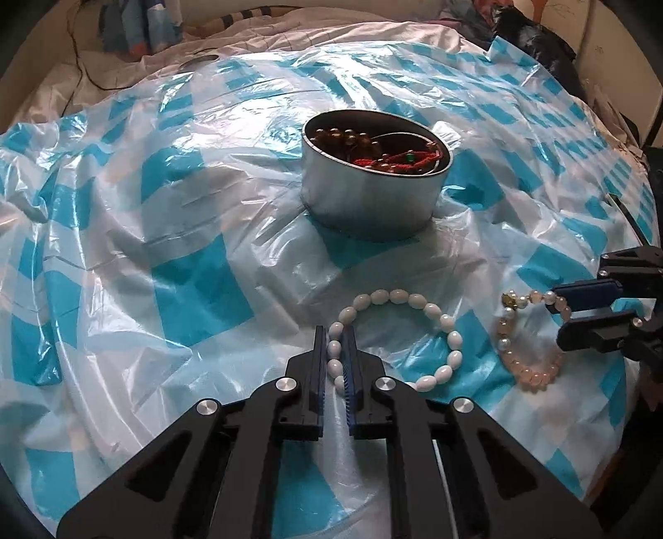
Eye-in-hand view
Question: How much more distant from the viewpoint is the spot at column 371, row 260 than the spot at column 348, row 361? Give it in centimeters.
Answer: 4.8

Question: Taking depth into account, what's the distance between the spot at column 371, row 260 and the spot at column 376, row 319? Give it in centimeters.
Answer: 3.4

Question: From where the camera sits, does the spot at column 376, row 319 lie nearer than the spot at column 198, row 86?
Answer: Yes

